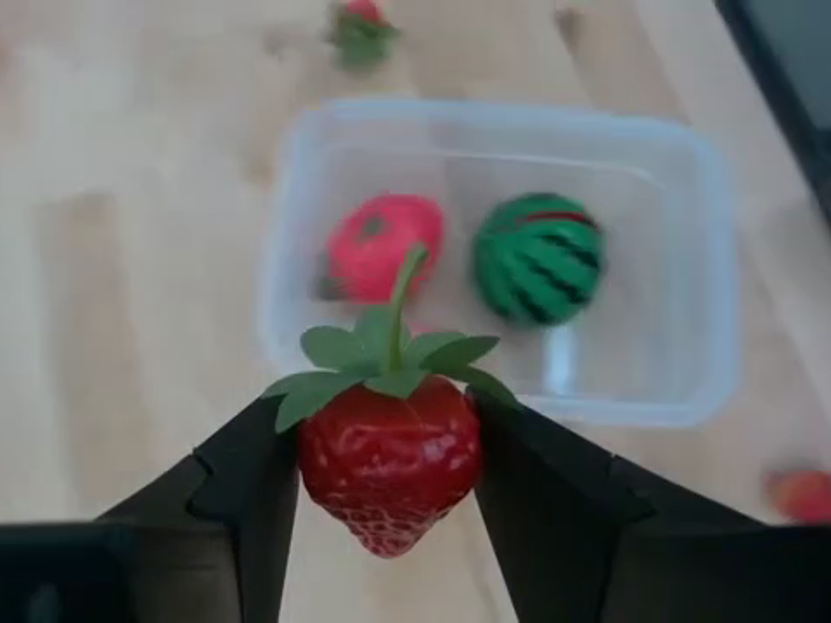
<question>With x increasing rightward in the image, would sorting the list [the small strawberry seen at 381,414, the green striped ball] by ascending x leave it unchanged?</question>
<answer>Yes</answer>
<question>After mirroring the image horizontally, which of the two has the smaller x coordinate, the green striped ball or the small strawberry seen at 381,414?</question>
<answer>The green striped ball</answer>
<question>Suppose the photo is turned upside down. Does the green striped ball end up nearer the top than the small strawberry seen at 381,414?</question>
<answer>No</answer>
<question>Scanning the photo bottom row first and moving up, which gets encountered earlier, the green striped ball or the small strawberry seen at 381,414?</question>
<answer>The small strawberry</answer>
